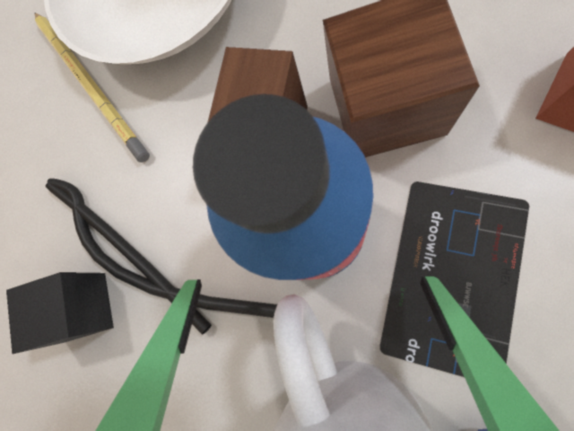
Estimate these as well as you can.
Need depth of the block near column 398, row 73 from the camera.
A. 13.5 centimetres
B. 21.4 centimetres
A
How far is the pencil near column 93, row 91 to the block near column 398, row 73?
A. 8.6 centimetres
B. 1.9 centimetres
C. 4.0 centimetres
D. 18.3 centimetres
D
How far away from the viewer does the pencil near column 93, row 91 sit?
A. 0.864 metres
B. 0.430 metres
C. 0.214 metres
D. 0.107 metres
C
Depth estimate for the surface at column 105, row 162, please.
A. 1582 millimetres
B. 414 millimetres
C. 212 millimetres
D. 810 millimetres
C
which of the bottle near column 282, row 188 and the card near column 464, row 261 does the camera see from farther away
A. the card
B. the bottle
A
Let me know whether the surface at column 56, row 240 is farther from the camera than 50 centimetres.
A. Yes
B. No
B
